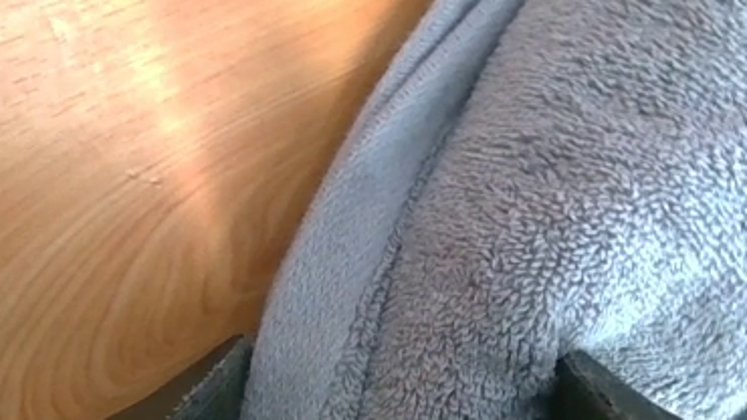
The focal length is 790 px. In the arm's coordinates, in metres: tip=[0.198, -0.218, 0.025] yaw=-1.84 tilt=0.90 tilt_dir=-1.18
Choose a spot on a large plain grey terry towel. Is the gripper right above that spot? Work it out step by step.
Large plain grey terry towel: pixel (737, 71)
Where the gripper would land: (397, 368)
Offset right in the image ≈ 0.045 m
Offset up in the image ≈ 0.055 m
Image right, in the arm's axes = (cos(yaw), sin(yaw)) = (cos(-1.84), sin(-1.84)) = (-0.266, -0.964)
Image up, in the arm's axes = (-sin(yaw), cos(yaw)) = (0.964, -0.266)
Move = offset right * image right + offset up * image up = 0.045 * (-0.266, -0.964) + 0.055 * (0.964, -0.266) = (0.041, -0.058) m
Target = tip + move = (0.198, -0.218) + (0.041, -0.058) = (0.239, -0.276) m
Distance to move = sqrt(0.041^2 + (-0.058)^2) = 0.071 m
Lined up (within 0.02 m)? 0.071 >= 0.02, so no
